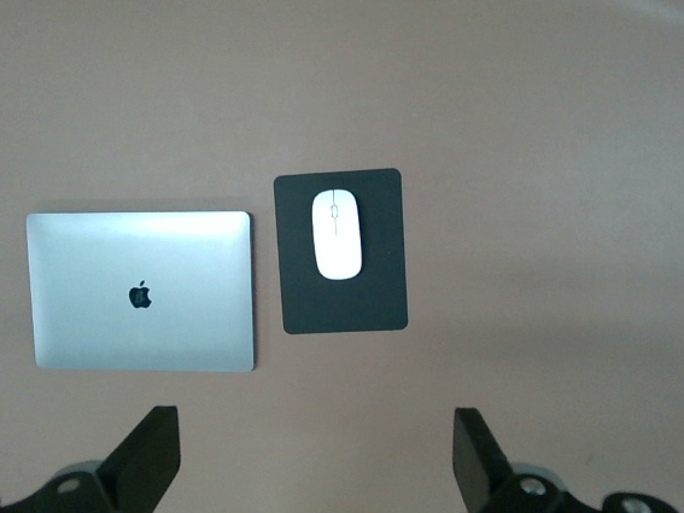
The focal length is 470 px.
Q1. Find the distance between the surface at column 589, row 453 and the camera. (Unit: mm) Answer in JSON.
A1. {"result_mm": 609}

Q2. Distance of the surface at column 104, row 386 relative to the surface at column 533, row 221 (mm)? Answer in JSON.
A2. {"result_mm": 614}

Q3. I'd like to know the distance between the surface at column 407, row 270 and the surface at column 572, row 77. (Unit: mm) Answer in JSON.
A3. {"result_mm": 314}

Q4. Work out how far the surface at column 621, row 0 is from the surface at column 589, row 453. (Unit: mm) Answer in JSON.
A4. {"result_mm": 572}

